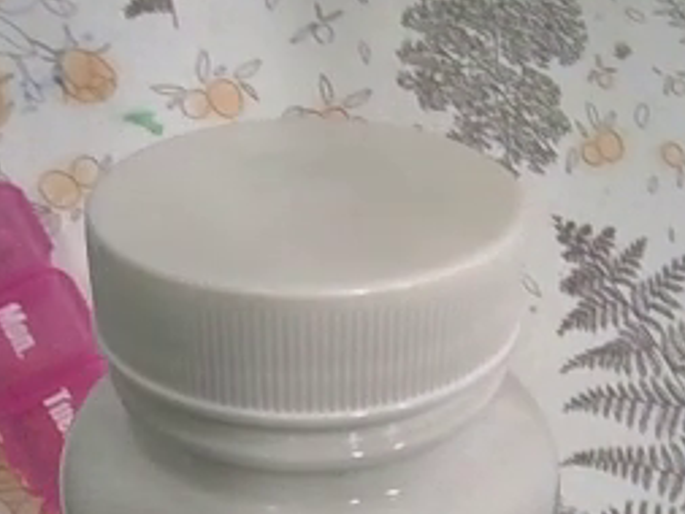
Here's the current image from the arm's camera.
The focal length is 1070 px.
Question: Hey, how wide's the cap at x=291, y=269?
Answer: Approximately 3.5 cm.

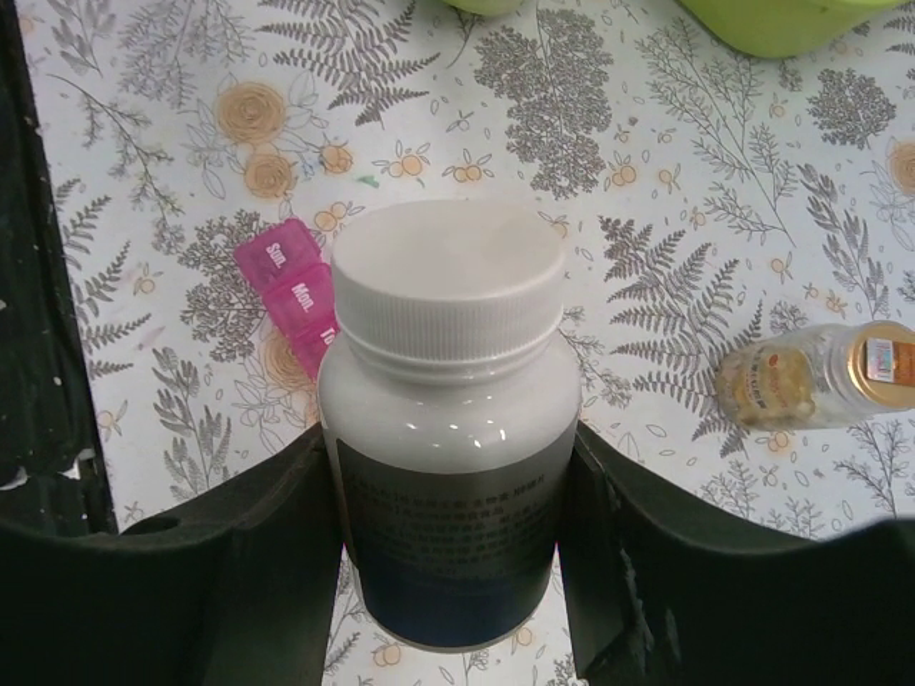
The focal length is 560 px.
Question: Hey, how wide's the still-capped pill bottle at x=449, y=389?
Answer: Approximately 4.5 cm.

